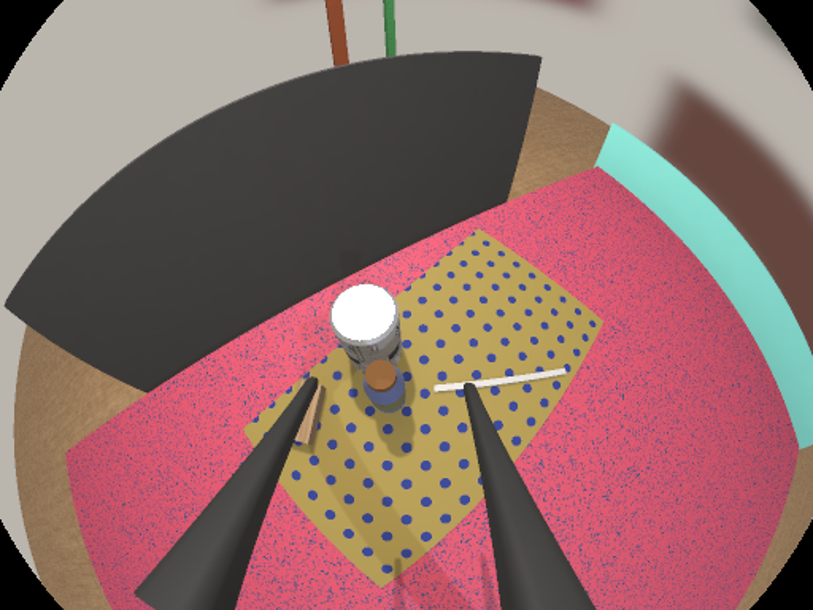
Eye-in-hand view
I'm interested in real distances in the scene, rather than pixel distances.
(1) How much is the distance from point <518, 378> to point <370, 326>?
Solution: approximately 21.5 cm
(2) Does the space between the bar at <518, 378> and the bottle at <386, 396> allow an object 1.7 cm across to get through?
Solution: yes
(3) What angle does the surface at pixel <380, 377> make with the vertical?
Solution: approximately 90°
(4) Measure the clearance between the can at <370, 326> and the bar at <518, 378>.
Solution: approximately 5.7 cm
